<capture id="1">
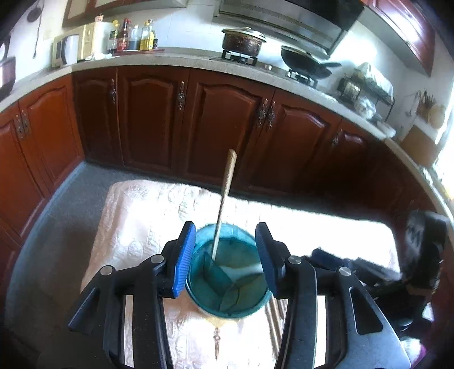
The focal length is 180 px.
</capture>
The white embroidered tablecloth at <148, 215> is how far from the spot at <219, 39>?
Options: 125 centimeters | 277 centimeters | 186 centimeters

125 centimeters

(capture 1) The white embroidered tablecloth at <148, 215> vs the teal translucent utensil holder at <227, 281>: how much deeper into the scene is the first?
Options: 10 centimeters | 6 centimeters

10 centimeters

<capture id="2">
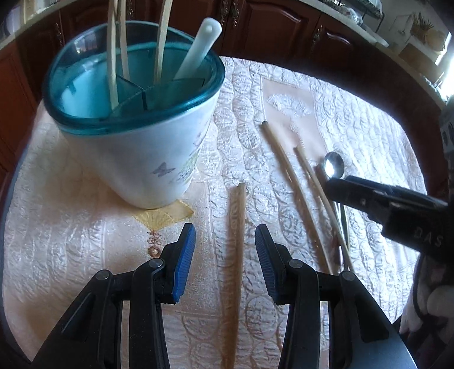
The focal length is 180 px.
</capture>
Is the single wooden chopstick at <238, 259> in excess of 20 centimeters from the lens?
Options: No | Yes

No

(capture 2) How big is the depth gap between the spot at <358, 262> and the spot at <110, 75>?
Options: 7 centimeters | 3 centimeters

7 centimeters

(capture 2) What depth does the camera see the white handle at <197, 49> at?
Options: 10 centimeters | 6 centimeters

10 centimeters

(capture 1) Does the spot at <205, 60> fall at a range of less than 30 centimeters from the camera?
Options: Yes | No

No

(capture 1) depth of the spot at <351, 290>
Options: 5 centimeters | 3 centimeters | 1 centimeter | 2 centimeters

5 centimeters

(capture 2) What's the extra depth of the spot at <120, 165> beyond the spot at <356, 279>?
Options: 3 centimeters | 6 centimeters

3 centimeters

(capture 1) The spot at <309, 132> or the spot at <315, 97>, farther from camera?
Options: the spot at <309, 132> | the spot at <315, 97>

the spot at <309, 132>

